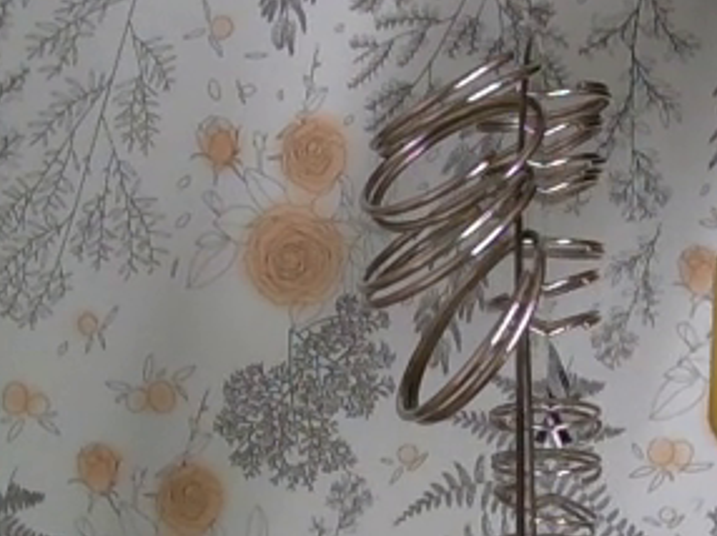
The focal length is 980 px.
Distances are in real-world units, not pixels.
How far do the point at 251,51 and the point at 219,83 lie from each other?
1.9 cm

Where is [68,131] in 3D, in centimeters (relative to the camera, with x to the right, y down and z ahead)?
(-11.8, -5.6, 42.1)

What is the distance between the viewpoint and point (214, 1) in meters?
0.410

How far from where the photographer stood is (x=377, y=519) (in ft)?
1.289

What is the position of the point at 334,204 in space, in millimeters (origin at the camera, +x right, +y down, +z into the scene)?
(-9, -26, 399)

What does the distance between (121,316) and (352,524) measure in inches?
4.96

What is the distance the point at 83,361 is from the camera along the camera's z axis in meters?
0.417

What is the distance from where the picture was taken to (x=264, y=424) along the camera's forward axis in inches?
15.84

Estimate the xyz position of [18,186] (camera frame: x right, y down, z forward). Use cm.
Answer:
(-13.8, -3.4, 42.4)

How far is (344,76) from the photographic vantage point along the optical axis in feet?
1.309

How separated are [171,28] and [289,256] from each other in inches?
4.18

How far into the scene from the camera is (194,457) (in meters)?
0.408

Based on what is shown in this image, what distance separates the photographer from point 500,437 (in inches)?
15.14

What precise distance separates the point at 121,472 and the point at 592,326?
0.199 metres

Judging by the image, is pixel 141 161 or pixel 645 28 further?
pixel 141 161

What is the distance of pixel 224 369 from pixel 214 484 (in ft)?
0.152

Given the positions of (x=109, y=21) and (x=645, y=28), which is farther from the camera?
(x=109, y=21)

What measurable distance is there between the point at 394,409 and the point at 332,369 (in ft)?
0.098

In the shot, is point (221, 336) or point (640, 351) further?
point (221, 336)

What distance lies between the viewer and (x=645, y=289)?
37.4cm

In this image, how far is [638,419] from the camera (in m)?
0.374
